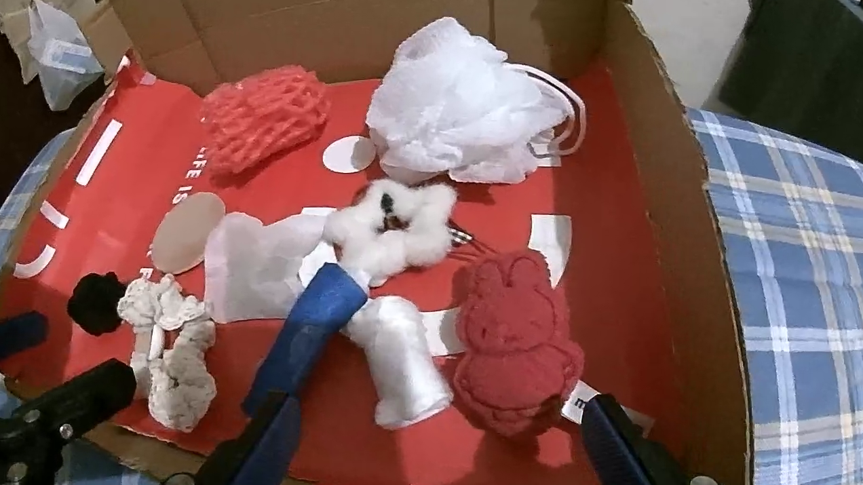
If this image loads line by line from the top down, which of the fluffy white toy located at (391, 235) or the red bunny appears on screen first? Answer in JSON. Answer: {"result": "the fluffy white toy"}
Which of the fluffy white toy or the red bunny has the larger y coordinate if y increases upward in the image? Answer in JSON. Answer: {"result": "the fluffy white toy"}
